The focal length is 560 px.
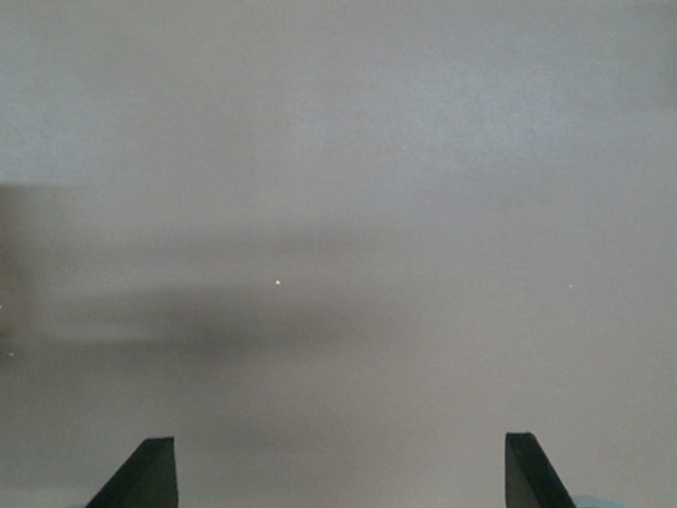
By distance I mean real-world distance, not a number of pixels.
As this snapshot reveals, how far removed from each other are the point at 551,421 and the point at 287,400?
0.291 meters

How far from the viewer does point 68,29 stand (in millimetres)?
582

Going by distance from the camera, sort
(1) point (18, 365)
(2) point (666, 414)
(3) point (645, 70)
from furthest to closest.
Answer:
(1) point (18, 365), (2) point (666, 414), (3) point (645, 70)

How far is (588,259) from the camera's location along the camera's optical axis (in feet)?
1.853

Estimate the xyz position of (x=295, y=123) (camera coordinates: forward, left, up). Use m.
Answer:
(0.574, 0.043, 0.133)

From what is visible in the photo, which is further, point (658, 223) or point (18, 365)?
point (18, 365)

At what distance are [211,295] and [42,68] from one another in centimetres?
29.2

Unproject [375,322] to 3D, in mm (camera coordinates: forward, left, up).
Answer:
(600, -40, -72)

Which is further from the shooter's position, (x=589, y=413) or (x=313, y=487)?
(x=313, y=487)

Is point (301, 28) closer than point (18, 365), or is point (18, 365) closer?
point (301, 28)

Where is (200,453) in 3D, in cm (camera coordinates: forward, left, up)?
(64.7, 15.5, -22.5)

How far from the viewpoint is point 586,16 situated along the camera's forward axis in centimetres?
52.5

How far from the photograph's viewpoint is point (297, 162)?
0.580m

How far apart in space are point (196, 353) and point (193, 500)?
0.176 m

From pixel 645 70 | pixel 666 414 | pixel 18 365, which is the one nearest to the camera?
pixel 645 70

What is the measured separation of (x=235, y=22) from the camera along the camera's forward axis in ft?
1.848

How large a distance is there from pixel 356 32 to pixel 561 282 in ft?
1.088

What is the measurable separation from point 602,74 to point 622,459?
0.413m

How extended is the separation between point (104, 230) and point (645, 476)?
64.8cm

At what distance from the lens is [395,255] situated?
1.920 ft

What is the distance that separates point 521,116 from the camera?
0.548 metres

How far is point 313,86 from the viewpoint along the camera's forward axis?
1.855ft

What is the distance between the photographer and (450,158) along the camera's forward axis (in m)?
0.563
